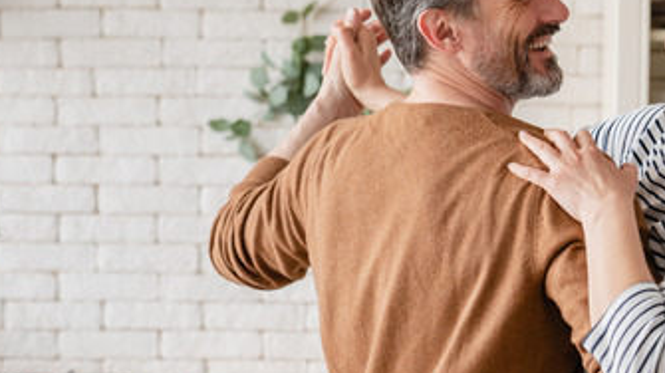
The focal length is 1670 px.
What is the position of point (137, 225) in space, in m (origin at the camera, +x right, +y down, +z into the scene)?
(-0.48, 0.09, 4.09)

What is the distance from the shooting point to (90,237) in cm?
409

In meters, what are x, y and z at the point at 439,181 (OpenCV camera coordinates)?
(0.14, -0.01, 2.11)

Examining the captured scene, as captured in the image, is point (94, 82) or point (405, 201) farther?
point (94, 82)

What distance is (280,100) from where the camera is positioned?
13.1 feet

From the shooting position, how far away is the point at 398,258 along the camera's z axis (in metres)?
2.12

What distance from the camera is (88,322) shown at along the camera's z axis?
4.09m

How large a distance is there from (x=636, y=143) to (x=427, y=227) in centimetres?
46

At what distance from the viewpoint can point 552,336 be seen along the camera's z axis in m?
2.09

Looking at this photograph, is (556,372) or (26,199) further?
(26,199)

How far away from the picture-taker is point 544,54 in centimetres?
228

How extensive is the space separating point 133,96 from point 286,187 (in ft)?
5.80

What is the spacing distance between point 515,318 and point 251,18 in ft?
6.98

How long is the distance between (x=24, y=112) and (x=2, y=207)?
244 mm

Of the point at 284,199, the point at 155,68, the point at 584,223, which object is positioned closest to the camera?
the point at 584,223

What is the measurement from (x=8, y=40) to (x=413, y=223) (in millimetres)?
2181

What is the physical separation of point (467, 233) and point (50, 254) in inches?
86.4

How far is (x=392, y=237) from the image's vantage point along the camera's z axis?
2.15 meters

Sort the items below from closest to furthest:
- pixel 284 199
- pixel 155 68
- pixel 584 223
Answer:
pixel 584 223 < pixel 284 199 < pixel 155 68

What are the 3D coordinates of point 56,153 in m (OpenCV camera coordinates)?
(-0.67, -0.08, 4.09)

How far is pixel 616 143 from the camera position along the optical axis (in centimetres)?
249

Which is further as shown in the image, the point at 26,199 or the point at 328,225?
the point at 26,199

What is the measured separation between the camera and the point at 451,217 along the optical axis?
2.09 metres
